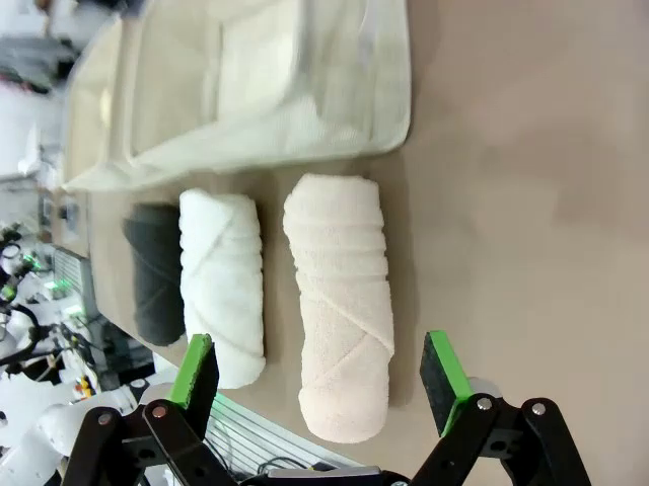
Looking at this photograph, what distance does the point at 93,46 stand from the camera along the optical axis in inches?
16.19

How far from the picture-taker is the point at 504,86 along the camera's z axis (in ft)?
0.75

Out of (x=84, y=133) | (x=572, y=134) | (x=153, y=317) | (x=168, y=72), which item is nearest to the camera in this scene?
(x=572, y=134)

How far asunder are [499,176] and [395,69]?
115 mm

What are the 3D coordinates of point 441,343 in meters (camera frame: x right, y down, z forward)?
(0.041, 0.033, 0.124)

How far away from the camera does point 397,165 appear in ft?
0.96

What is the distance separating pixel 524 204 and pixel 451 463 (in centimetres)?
20.8

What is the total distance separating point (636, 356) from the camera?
0.606ft

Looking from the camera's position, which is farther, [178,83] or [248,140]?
[178,83]

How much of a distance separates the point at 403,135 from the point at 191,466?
0.859 ft

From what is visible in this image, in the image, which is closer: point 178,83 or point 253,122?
point 253,122

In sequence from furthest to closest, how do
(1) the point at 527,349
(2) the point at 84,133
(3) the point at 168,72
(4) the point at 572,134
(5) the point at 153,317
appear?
(2) the point at 84,133
(5) the point at 153,317
(3) the point at 168,72
(1) the point at 527,349
(4) the point at 572,134

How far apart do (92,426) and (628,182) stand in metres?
0.30

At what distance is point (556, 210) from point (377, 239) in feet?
0.44

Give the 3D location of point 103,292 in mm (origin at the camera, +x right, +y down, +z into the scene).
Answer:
(-556, 104, 806)

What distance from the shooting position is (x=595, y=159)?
0.20 metres

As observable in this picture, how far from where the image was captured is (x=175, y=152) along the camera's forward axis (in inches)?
11.50

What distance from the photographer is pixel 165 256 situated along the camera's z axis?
1.515 feet

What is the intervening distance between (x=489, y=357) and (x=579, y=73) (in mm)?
222

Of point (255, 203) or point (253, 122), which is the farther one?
point (255, 203)

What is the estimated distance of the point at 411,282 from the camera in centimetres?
29.5

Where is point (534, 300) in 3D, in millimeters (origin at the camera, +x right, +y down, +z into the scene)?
(149, 36, 233)

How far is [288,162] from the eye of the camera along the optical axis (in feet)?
1.20
